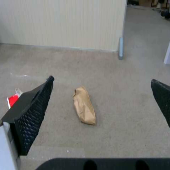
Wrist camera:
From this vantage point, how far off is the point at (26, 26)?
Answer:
112.8 cm
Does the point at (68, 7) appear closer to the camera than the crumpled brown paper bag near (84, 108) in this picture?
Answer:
no
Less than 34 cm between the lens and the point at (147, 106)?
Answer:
no
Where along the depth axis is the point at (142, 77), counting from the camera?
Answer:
83.0 cm
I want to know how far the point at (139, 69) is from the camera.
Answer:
90.5 cm
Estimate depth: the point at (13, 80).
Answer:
81.8 cm
